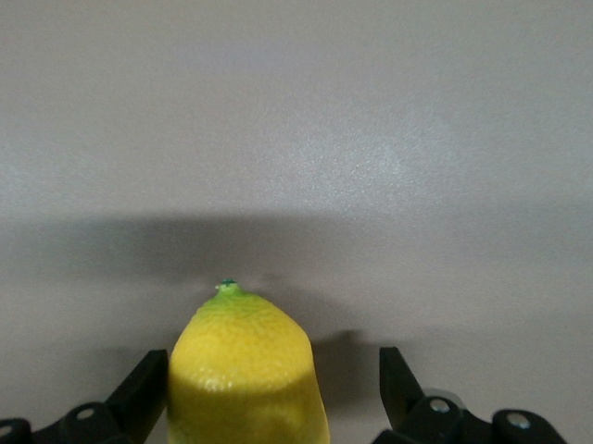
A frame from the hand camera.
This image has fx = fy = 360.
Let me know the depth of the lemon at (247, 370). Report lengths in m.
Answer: approx. 0.122 metres
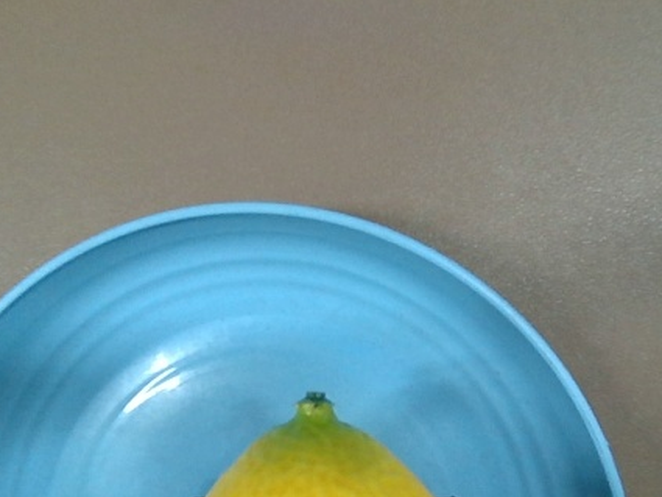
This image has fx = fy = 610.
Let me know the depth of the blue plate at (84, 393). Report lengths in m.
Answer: approx. 0.178 metres
